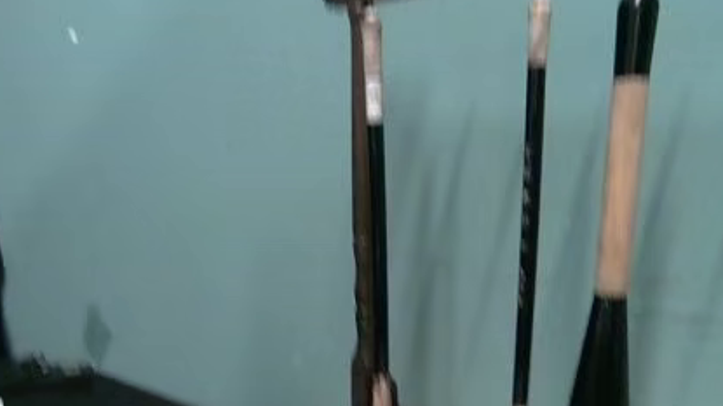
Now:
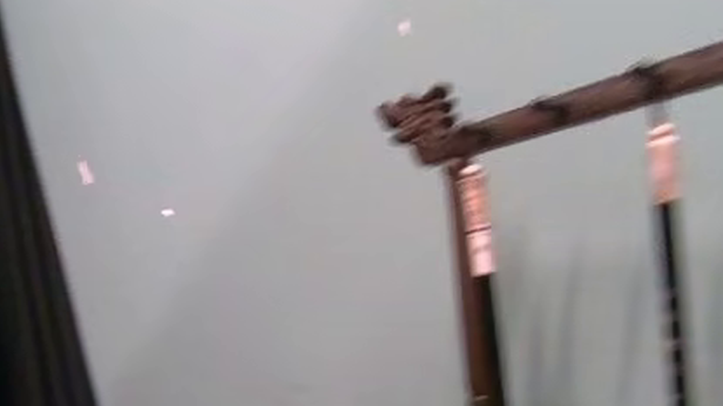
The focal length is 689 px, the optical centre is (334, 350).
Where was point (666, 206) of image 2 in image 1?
[541, 71]
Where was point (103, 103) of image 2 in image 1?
out of view
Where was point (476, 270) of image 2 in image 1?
[369, 119]
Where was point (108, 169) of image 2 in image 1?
out of view
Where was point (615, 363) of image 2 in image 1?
[491, 222]
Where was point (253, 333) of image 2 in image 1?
[158, 172]
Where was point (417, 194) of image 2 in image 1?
[327, 40]
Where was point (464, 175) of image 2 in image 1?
[363, 19]
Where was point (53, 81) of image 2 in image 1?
out of view
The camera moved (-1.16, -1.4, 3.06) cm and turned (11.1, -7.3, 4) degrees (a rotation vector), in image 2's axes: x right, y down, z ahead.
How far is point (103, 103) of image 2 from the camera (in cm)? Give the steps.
Match in image 1: out of view, so can't triangulate
Estimated depth ≈ 79.1 cm
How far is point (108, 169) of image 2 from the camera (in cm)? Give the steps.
Match in image 1: out of view, so can't triangulate
Estimated depth ≈ 80.8 cm
